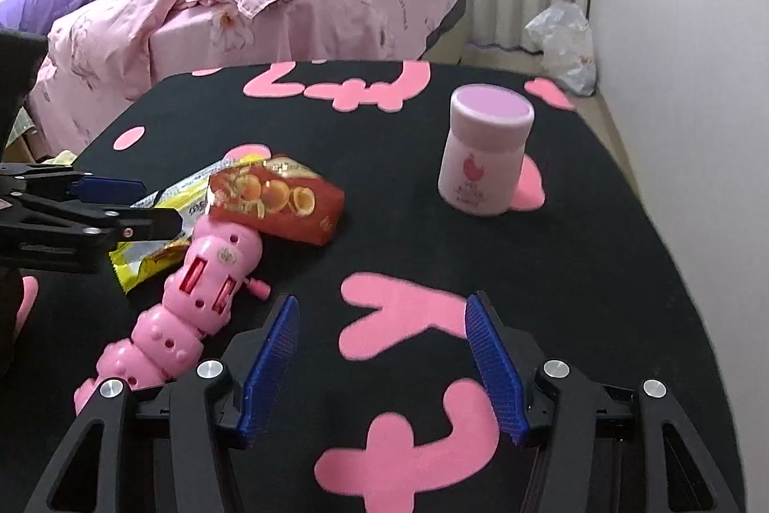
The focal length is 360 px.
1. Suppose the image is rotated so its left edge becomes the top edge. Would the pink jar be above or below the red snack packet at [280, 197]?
Below
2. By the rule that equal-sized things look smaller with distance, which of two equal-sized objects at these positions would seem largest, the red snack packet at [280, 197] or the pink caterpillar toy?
The pink caterpillar toy
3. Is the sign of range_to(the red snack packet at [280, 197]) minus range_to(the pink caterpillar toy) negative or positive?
Positive
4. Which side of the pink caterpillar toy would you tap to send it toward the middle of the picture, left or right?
Left
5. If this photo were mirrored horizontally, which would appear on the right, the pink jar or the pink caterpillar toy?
The pink caterpillar toy
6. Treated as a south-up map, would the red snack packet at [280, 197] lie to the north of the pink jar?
Yes
